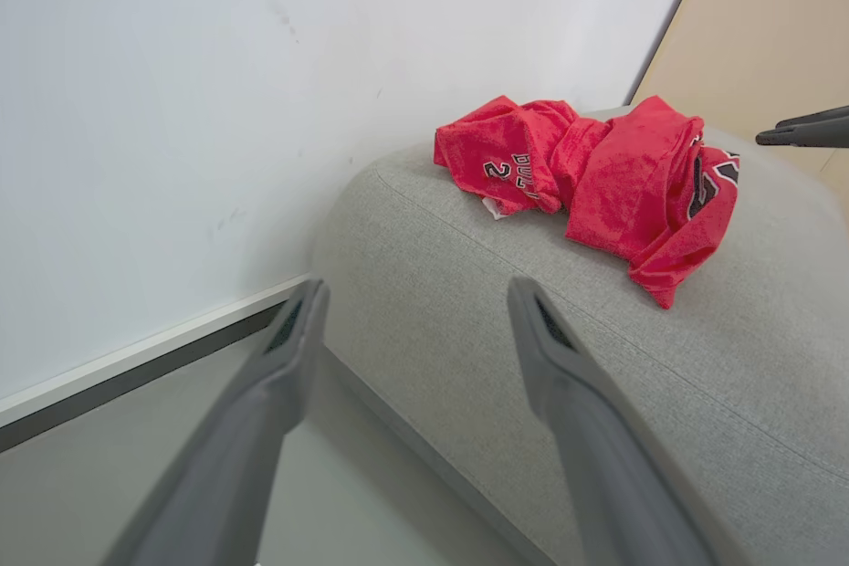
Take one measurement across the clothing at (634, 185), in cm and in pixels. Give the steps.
True size ~ 23.4 cm
Edge pixels: (490, 102), (722, 236)
Size in the image = sqrt((722 - 490)**2 + (236 - 102)**2) = 268 px
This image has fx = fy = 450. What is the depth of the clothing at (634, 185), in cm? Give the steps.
Distance from the camera = focal length * true size / size in the image = 450 * 23.4 / 268 = 39.3 cm
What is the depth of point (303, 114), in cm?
53.3
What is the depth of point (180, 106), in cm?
41.5
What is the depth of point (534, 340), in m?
0.087
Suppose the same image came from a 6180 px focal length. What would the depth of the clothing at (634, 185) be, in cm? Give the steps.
Distance from the camera = focal length * true size / size in the image = 6180 * 23.4 / 268 = 539.6 cm
